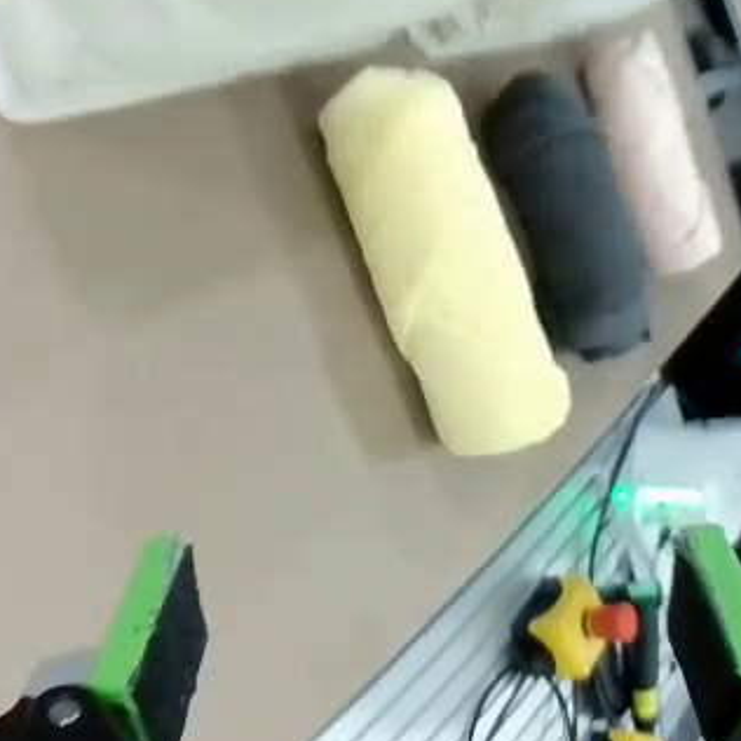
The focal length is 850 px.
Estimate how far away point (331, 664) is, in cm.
41.4
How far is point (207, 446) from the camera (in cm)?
37.9
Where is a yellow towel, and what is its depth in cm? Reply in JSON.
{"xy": [416, 188], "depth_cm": 43.7}
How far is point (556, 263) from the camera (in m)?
0.584
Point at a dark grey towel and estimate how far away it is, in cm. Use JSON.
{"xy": [542, 141], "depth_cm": 56.2}
